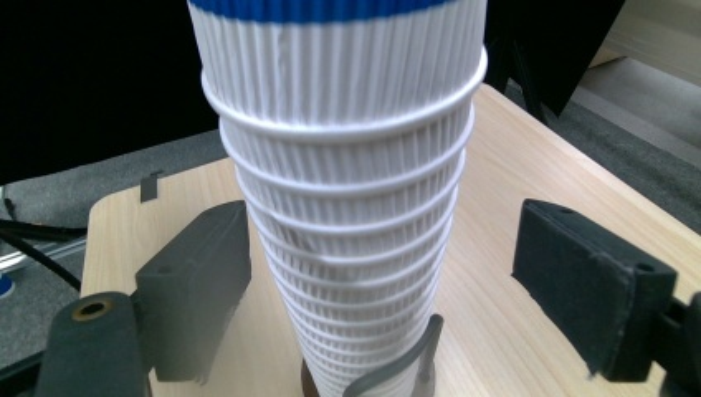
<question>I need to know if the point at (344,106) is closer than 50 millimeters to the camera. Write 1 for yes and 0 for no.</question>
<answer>0</answer>
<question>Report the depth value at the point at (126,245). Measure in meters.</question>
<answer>I'd estimate 0.407 meters.</answer>
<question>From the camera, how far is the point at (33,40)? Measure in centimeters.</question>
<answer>That's 99.9 centimeters.</answer>
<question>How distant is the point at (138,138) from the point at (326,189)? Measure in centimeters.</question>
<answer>approx 147.4 centimeters</answer>
